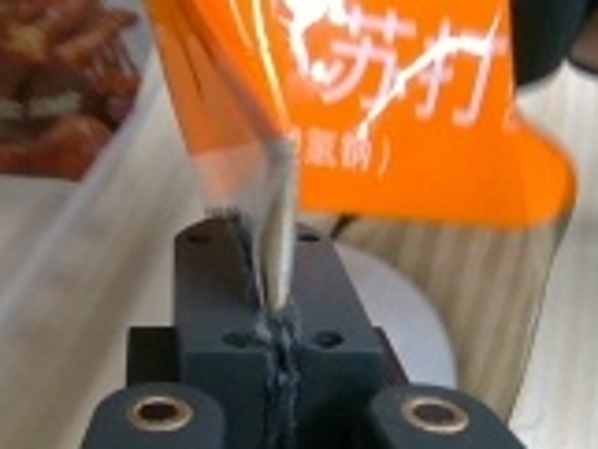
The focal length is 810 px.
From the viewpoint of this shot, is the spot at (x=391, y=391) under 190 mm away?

Yes.

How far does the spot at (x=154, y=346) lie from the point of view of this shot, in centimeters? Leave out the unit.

8.9

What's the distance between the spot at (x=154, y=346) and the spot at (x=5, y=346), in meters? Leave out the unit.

0.163

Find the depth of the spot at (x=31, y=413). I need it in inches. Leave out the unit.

8.7

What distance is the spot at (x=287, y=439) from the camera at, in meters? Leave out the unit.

0.081

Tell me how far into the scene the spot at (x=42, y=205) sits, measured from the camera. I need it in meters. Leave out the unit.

0.275

